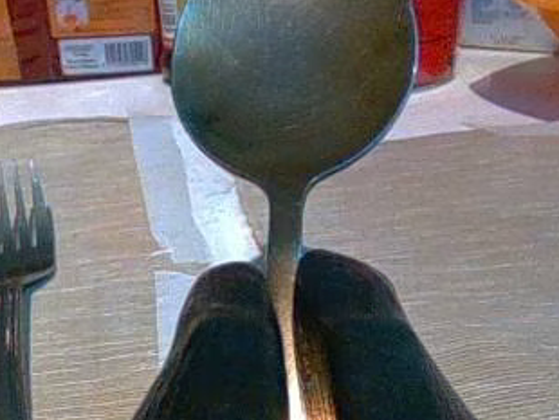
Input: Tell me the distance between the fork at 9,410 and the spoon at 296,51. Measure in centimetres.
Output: Straight line: 11.1cm.
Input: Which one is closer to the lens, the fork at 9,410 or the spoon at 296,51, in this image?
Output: I'd say the spoon.
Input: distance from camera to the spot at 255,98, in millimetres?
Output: Estimated at 123mm.
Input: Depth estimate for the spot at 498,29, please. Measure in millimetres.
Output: 488mm, roughly.
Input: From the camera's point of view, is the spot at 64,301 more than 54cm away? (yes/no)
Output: No
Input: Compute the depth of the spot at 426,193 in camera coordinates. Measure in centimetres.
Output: It's about 27.9cm away.
